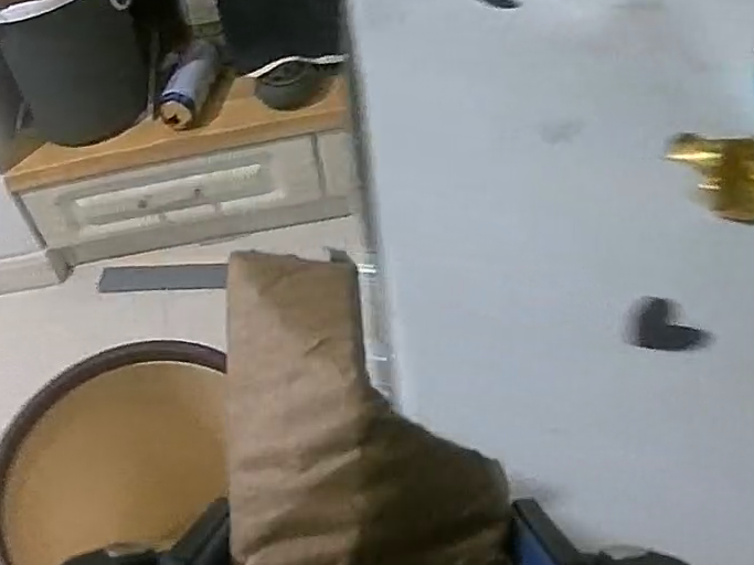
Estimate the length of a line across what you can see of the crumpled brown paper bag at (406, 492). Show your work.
True size ≈ 4.2 cm
Opposite edges: (230, 505), (509, 486)
Size in pixels = sqrt((509 - 230)^2 + (505 - 486)^2) = 280 px
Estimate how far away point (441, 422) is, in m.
0.298
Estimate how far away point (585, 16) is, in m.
0.452
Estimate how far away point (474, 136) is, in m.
0.393
